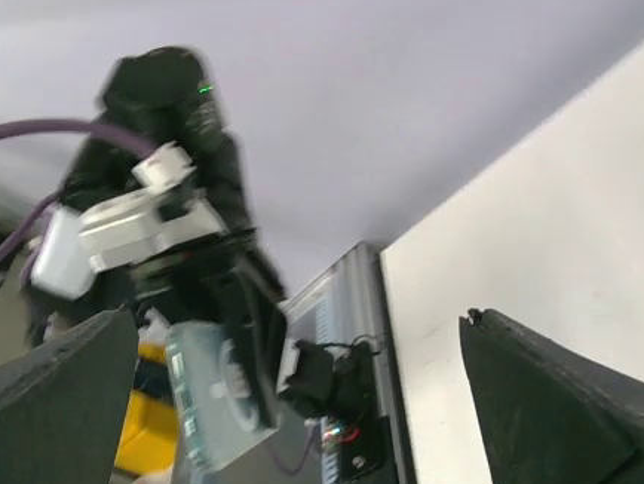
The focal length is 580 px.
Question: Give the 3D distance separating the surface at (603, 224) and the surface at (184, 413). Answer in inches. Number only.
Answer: 20.8

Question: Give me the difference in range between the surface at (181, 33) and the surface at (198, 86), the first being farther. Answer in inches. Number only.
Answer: 15.7

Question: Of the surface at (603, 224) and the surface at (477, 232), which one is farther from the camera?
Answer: surface at (477, 232)

